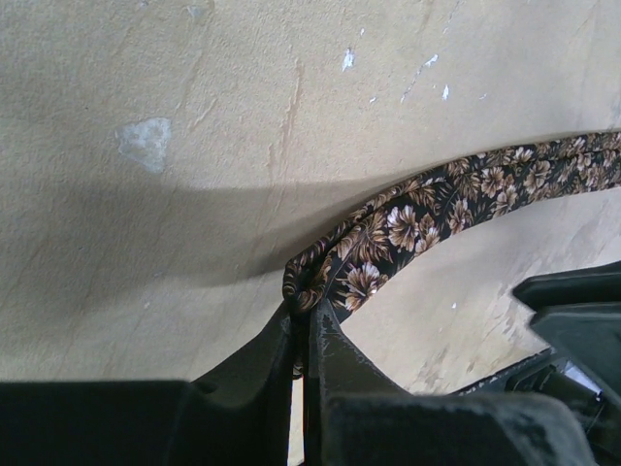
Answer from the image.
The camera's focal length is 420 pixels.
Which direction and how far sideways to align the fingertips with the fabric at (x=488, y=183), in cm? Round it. Right by 11 centimeters.
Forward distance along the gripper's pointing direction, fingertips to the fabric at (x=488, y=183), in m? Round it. ~0.12 meters.
